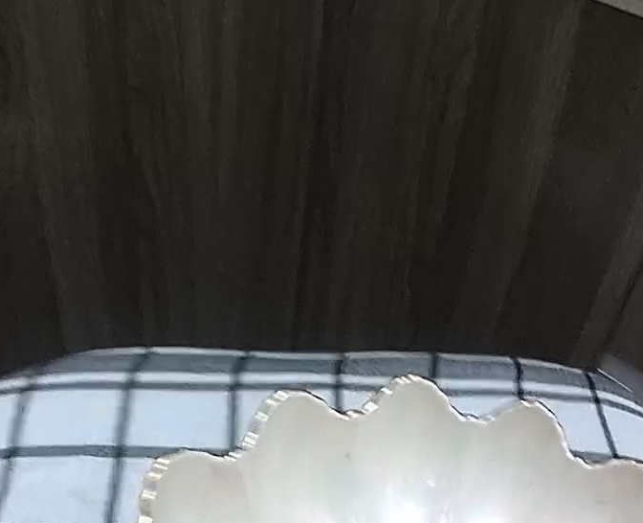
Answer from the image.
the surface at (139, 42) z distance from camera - 0.449 m
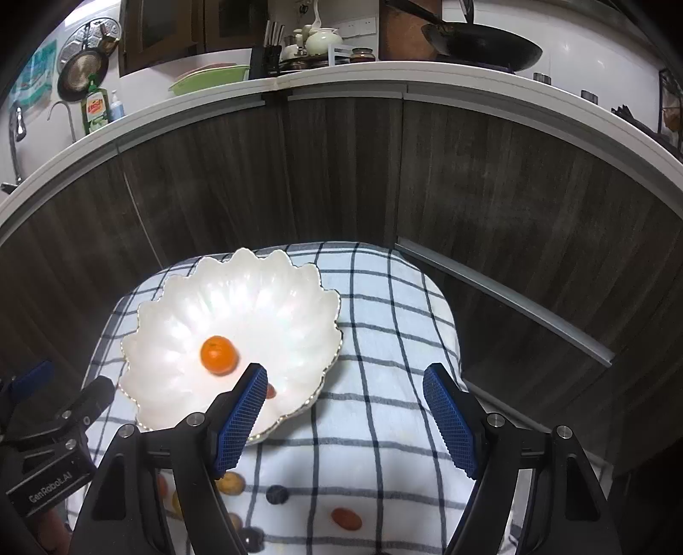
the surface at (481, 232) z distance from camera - 0.432 m
